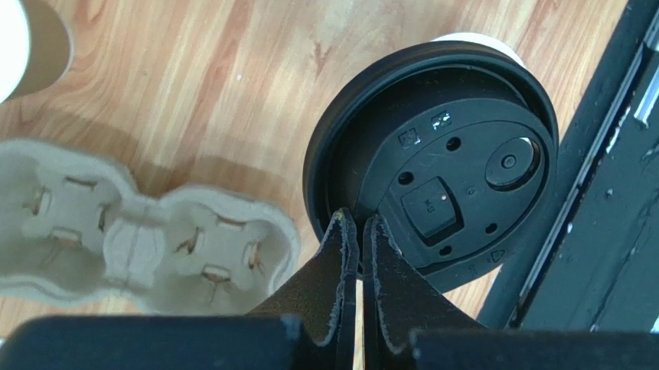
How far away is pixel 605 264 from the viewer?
1.343 feet

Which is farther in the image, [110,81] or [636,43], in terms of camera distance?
[636,43]

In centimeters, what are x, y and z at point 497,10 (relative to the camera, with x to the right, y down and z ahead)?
(12.8, -13.2, 36.3)

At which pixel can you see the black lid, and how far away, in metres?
(442, 174), 0.147 metres

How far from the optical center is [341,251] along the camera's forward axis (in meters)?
0.11

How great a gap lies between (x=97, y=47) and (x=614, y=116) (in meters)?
0.40

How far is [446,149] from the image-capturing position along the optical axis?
0.467 feet

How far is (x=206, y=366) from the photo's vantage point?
3.2 cm

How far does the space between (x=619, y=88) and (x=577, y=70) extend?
43 mm

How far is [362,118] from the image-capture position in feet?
0.47

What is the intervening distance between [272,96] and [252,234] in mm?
104

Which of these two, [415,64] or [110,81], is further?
[110,81]

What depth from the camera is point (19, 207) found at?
34.8cm

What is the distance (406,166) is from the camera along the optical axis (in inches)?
5.59

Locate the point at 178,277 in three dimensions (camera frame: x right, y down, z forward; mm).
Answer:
(-109, 67, 373)

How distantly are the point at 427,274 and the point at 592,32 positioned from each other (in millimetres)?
311

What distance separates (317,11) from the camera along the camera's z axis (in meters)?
0.35

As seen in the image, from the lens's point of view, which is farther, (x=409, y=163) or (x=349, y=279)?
(x=409, y=163)
